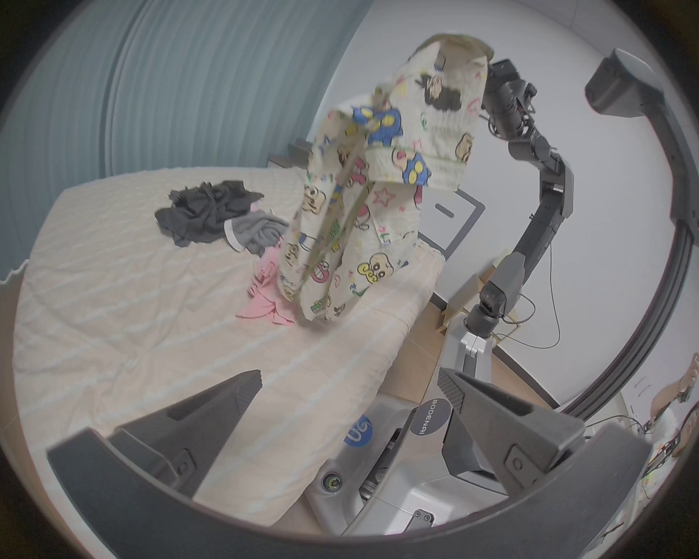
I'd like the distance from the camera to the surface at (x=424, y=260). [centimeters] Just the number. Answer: 102.2
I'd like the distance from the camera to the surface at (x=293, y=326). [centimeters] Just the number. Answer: 40.5
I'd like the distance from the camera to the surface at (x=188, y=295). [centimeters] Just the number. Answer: 33.5
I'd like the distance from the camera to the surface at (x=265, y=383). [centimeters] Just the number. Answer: 29.0
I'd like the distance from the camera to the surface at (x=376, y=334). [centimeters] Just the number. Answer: 48.8
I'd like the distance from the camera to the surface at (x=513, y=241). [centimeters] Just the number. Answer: 105.0
